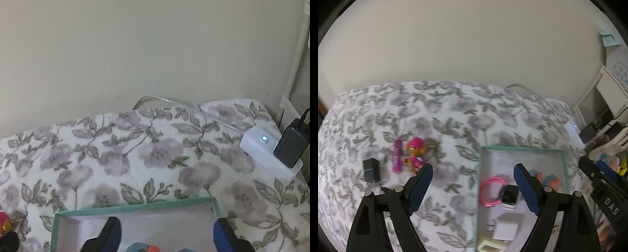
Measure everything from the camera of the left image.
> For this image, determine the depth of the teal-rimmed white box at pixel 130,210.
About 24.9 cm
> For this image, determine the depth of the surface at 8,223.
About 24.4 cm
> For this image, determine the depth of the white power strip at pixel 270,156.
About 28.4 cm
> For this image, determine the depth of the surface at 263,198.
About 25.9 cm
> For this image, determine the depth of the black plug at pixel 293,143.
About 23.9 cm
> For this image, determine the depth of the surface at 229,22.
About 35.2 cm
